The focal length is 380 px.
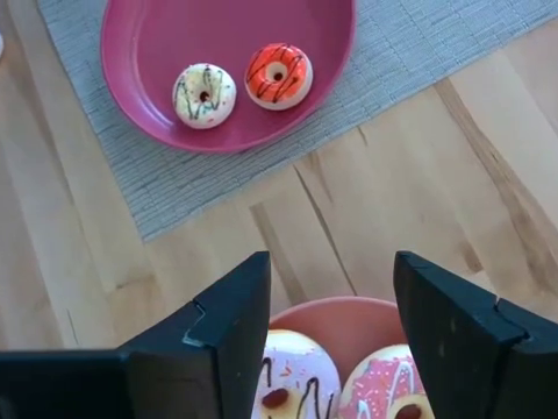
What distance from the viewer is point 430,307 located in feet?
0.266

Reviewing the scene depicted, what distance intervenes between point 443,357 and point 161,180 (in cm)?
26.8

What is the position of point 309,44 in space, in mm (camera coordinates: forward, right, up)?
(290, 24, 127)

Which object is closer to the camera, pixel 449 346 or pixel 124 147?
pixel 449 346

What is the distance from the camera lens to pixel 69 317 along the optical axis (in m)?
0.306

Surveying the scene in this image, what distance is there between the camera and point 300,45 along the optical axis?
29.2 centimetres

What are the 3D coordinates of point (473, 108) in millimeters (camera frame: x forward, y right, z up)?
(265, 142, 73)

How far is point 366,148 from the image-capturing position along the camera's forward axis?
0.277 metres

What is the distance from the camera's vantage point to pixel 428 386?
0.277 feet

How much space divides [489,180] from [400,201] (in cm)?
6.4

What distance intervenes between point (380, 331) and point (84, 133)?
283 millimetres

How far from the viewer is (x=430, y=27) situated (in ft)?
0.919

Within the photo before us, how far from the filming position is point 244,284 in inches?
3.25

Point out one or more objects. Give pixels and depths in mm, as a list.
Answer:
- white donut [205, 94]: 291 mm
- pink iced donut [392, 390]: 209 mm

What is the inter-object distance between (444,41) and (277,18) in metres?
0.131

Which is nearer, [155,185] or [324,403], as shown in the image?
[324,403]

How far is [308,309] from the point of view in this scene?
239 mm

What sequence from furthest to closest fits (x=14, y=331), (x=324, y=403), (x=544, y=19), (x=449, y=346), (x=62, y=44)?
(x=62, y=44)
(x=14, y=331)
(x=544, y=19)
(x=324, y=403)
(x=449, y=346)
